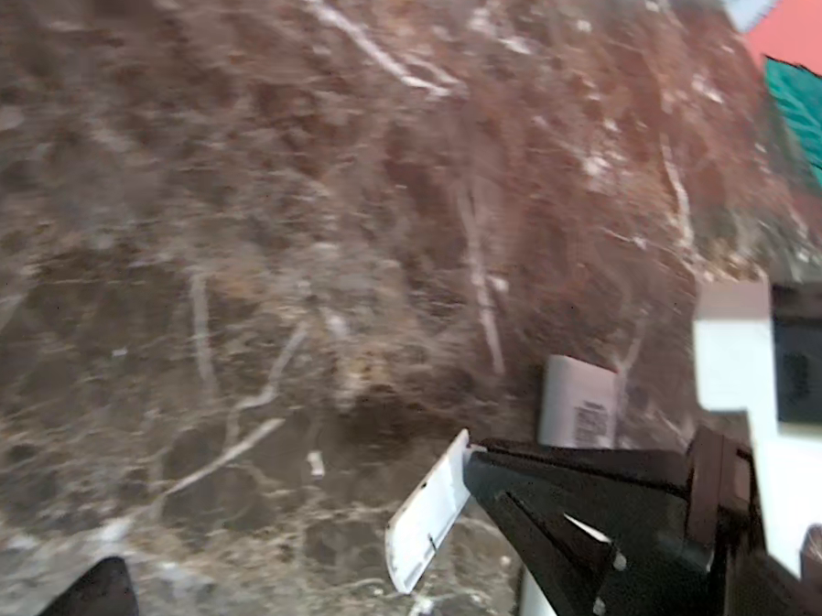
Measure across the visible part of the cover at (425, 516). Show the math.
Actual size ≈ 5.7 cm
Edges: (390, 575), (470, 444)
Size in pixels = √((470 - 390)² + (575 - 444)²) = 153 px
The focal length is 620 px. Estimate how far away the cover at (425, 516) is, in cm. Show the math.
Distance from the camera = focal length · actual size / size in pixels = 620 · 5.7 / 153 = 23.1 cm
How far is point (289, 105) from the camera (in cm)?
24.3
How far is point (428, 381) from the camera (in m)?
0.278
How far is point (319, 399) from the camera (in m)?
0.240
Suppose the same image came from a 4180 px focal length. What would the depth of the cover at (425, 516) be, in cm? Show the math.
Distance from the camera = focal length · actual size / size in pixels = 4180 · 5.7 / 153 = 155.7 cm
